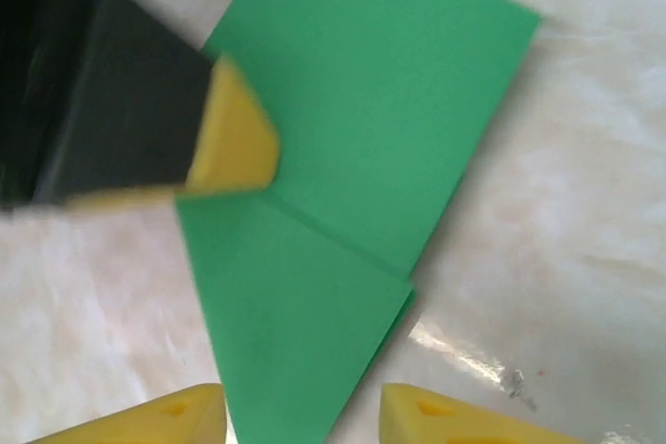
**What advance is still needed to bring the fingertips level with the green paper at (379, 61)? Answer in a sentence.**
The forward offset of the green paper at (379, 61) from the gripper's fingertips along the gripper's axis is 96 mm.

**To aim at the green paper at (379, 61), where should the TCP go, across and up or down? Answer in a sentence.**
You point straight at the green paper at (379, 61) after moving 25 mm right and 50 mm up.

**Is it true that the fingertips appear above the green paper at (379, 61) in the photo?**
No.

